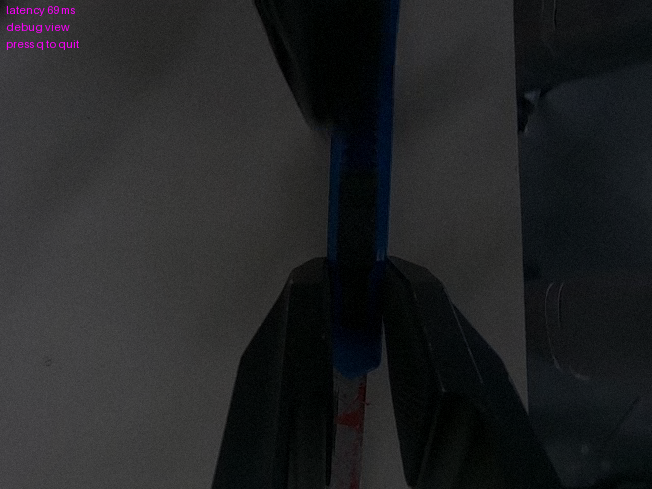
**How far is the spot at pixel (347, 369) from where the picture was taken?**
about 10 centimetres

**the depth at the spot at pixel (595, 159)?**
about 83 centimetres

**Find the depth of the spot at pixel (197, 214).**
about 12 centimetres

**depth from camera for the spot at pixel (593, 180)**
about 83 centimetres

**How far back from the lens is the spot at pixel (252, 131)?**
about 12 centimetres

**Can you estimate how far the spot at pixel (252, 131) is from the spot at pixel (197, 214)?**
about 3 centimetres

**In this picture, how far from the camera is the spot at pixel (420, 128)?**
about 11 centimetres

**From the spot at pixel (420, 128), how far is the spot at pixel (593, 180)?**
about 90 centimetres

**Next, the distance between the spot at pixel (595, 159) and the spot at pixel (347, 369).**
about 95 centimetres

